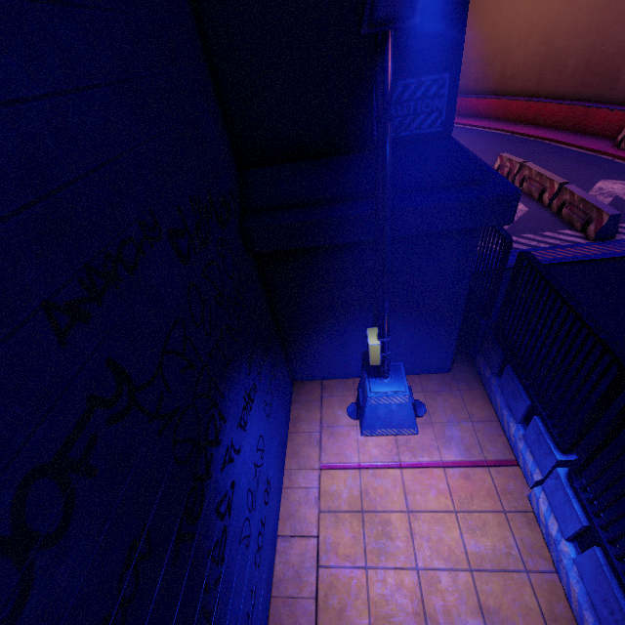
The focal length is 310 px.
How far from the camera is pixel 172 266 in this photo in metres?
2.62

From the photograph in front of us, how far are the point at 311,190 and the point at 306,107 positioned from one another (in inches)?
39.3

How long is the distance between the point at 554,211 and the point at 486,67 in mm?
16833

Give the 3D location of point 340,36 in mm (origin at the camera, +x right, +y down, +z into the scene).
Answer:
(317, -3142, 3559)

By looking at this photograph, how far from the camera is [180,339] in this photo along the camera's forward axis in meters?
2.64

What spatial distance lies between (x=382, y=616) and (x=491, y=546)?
1.78m

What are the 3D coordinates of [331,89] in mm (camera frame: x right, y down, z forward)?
(237, -2773, 3883)

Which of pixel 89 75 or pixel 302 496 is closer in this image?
pixel 89 75

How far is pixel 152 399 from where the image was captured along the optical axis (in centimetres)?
223

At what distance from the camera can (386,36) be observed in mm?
2576

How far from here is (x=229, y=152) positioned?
13.8 ft

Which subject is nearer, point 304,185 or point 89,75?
point 89,75

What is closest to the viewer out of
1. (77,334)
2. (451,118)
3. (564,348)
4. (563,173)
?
(77,334)

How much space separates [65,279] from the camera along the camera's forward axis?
1.63m

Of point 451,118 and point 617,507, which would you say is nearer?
point 451,118

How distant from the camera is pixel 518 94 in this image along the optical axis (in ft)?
66.4

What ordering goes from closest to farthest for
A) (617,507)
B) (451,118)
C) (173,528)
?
(173,528) < (451,118) < (617,507)

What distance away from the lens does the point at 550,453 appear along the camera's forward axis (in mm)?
4367

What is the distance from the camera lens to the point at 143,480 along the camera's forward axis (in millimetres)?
2066

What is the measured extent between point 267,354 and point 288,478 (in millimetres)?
2275

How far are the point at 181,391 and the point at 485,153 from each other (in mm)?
20286

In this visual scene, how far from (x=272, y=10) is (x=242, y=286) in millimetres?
3131

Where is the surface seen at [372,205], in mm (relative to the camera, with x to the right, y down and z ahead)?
(802, -1428, 4172)
